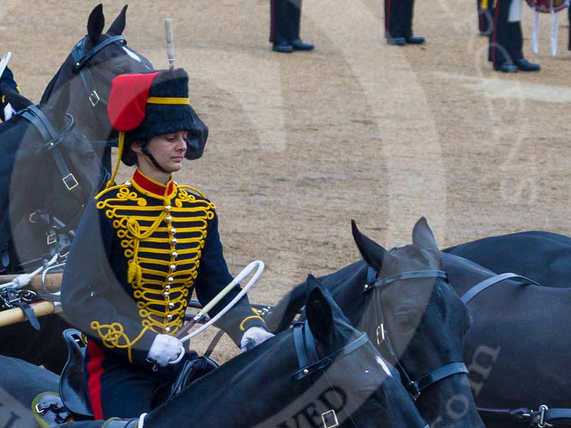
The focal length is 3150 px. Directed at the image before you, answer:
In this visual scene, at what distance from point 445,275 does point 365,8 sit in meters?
25.6

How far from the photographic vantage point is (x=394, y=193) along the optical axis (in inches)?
835

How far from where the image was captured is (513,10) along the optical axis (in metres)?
29.4

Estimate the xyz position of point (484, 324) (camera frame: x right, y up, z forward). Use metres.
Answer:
(0.69, -0.38, 10.98)

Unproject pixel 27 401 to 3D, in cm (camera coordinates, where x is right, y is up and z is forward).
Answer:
(-74, -54, 906)

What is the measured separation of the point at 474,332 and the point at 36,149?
165cm

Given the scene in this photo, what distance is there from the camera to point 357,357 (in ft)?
22.9

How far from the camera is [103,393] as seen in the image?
8380mm

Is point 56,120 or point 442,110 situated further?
point 442,110

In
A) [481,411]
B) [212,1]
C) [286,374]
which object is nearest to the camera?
[286,374]

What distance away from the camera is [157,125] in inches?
328

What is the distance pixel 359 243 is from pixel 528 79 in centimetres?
2053

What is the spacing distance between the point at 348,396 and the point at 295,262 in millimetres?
10827

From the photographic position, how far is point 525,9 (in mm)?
36258

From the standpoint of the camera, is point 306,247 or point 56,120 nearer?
point 56,120

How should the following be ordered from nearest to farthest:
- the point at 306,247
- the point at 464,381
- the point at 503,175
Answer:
the point at 464,381
the point at 306,247
the point at 503,175

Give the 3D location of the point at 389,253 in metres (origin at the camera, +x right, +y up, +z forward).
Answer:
(0.29, -0.11, 8.76)

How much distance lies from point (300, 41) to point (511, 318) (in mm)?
19737

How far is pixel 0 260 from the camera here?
1193 cm

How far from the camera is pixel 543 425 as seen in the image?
1047 centimetres

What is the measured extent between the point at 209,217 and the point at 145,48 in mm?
19505

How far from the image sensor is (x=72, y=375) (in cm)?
860

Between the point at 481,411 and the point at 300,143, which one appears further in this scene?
the point at 300,143
